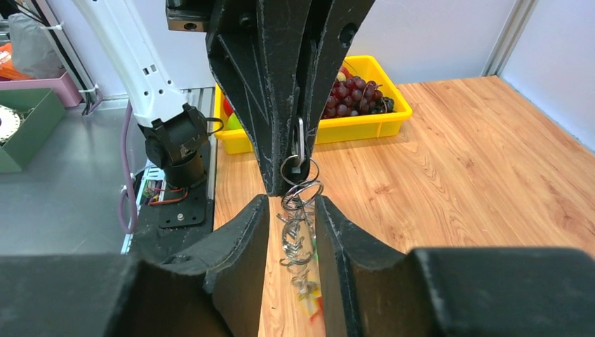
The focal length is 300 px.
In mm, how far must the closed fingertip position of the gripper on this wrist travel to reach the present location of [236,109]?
53

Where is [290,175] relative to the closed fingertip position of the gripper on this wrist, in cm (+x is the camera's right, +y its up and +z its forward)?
(0.4, 1.4, -0.8)

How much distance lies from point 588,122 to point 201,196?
75.8 cm

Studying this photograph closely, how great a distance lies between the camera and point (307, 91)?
0.123 m

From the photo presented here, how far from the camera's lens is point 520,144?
587mm

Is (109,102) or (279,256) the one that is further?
(109,102)

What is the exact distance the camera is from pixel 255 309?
9.8cm

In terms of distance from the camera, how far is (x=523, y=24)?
27.93 inches

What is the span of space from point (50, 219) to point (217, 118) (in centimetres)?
31.1

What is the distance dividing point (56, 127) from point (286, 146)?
727 millimetres

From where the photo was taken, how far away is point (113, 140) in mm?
612

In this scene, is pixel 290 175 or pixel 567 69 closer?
pixel 290 175

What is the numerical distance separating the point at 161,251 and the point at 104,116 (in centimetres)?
40.6

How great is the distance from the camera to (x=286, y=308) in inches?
14.97

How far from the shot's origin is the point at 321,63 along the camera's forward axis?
11.9 centimetres

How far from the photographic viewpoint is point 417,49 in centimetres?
74.7

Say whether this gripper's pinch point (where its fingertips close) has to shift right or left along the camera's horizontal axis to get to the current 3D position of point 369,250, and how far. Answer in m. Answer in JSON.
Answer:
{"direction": "right", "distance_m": 0.026}

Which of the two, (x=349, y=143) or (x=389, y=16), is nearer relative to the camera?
(x=349, y=143)

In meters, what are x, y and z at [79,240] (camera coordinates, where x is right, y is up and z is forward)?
(-0.324, -0.111, 0.450)

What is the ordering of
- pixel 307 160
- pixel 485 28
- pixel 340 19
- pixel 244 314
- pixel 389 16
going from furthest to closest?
1. pixel 485 28
2. pixel 389 16
3. pixel 307 160
4. pixel 340 19
5. pixel 244 314

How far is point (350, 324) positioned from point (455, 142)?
61.8 centimetres

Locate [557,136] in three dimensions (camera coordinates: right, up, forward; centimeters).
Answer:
(53.3, 6.1, 60.4)

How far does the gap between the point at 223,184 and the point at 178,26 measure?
1.329ft

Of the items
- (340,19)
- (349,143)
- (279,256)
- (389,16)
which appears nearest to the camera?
(340,19)

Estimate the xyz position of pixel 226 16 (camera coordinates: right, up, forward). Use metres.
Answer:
(-0.028, 0.062, 0.123)

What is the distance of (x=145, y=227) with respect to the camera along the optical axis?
1.518 feet

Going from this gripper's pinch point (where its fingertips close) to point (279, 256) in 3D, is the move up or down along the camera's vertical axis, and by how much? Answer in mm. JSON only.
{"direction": "down", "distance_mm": 111}
